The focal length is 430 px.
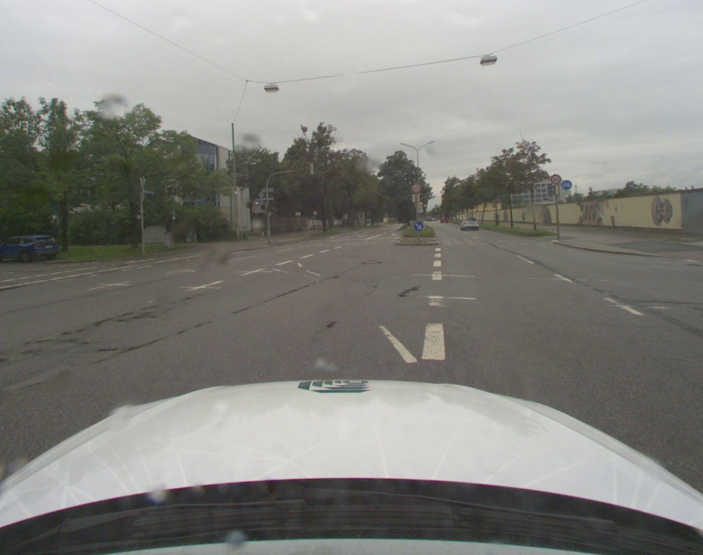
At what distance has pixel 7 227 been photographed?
148 ft

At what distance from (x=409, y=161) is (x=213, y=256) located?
1662 inches

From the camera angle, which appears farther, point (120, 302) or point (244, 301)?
point (120, 302)

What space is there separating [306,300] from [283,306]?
0.60 m

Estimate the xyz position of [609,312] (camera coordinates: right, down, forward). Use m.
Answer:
(3.94, 0.49, 6.98)

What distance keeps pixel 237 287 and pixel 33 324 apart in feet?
13.9

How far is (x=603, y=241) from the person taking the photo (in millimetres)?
22319

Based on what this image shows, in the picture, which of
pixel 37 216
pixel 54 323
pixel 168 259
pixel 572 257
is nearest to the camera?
pixel 54 323

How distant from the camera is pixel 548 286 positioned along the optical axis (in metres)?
9.50

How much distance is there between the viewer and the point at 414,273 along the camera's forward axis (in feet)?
39.3

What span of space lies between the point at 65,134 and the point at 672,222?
3739 centimetres

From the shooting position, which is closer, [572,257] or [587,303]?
[587,303]

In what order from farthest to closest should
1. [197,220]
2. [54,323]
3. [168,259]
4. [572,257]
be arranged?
[197,220]
[168,259]
[572,257]
[54,323]

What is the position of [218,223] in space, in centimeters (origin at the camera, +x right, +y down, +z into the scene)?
(-1259, -501, 3933)

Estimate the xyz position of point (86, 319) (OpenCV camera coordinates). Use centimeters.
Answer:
(-471, 72, 752)

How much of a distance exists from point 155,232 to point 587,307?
133 feet

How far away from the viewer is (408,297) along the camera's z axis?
8.50 m

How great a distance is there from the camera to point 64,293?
11046 mm

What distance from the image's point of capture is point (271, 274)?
1305cm

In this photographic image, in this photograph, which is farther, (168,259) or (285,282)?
(168,259)

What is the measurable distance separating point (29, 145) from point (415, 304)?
3206cm

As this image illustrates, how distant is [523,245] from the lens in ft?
73.9

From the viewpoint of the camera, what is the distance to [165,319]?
7100 millimetres
